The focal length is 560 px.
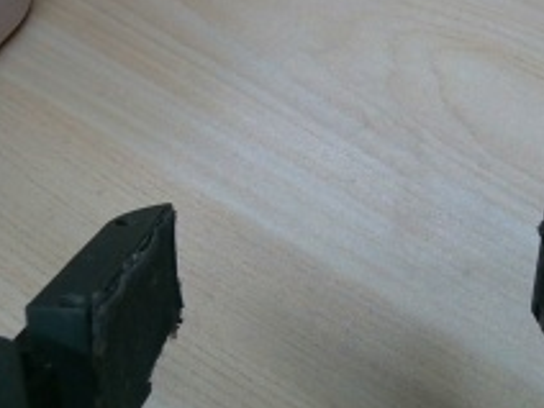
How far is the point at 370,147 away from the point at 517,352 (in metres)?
0.063

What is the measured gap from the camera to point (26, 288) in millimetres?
142

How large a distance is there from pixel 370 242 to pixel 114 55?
0.303ft

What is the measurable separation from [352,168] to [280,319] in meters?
0.044

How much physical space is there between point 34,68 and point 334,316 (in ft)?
0.368

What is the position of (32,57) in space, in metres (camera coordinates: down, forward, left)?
(-0.043, 0.168, 0.070)

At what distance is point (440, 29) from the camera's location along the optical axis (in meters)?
0.161

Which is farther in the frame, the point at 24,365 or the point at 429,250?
the point at 429,250

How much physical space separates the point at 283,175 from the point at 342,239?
2.3 cm

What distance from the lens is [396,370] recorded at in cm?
12.8

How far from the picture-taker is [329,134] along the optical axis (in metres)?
0.151

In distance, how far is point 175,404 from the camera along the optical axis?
0.425 ft

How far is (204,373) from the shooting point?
5.18 inches

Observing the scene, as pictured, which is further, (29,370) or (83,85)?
(83,85)

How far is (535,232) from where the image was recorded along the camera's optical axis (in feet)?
0.449

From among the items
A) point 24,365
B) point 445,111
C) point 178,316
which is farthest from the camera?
point 445,111

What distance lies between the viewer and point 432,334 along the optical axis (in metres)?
0.130

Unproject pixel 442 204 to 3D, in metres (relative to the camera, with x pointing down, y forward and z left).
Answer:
(0.000, 0.142, -0.044)

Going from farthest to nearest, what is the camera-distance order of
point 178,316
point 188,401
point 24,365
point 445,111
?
point 445,111 > point 188,401 > point 178,316 > point 24,365

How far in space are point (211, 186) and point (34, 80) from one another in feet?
0.206

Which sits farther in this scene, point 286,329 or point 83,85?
point 83,85

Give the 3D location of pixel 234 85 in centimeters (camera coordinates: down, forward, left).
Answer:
(-3.3, 15.9, 1.0)

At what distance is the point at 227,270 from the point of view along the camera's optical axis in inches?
5.51
